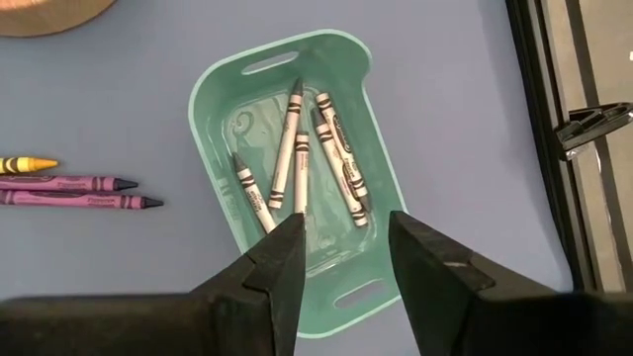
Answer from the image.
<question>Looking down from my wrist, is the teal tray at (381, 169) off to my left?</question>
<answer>No</answer>
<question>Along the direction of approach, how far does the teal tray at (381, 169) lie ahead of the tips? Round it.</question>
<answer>11 centimeters</answer>
